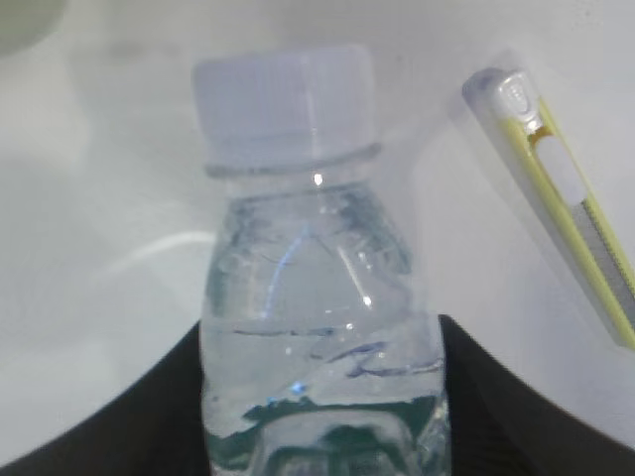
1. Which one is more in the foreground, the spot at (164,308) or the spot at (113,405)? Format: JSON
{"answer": "spot at (113,405)"}
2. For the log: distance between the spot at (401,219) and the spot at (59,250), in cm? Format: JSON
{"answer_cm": 13.1}
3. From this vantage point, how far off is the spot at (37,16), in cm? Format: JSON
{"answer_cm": 16.7}
